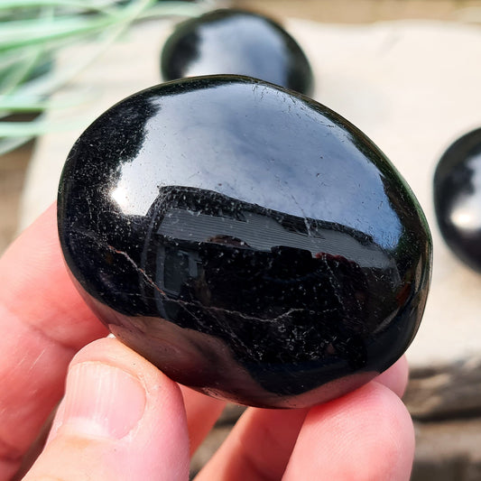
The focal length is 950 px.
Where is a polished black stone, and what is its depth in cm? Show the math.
Pixel: (245, 241)
Opposite edges: (71, 152), (415, 330)
Size in pixels = sqrt((415 - 71)**2 + (330 - 152)**2) = 387 px
Real size ~ 5.8 cm
Distance = focal length * real size / size in pixels = 950 * 5.8 / 387 = 14.2 cm
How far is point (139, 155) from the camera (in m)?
0.143
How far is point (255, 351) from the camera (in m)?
0.141
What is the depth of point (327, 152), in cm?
14.3
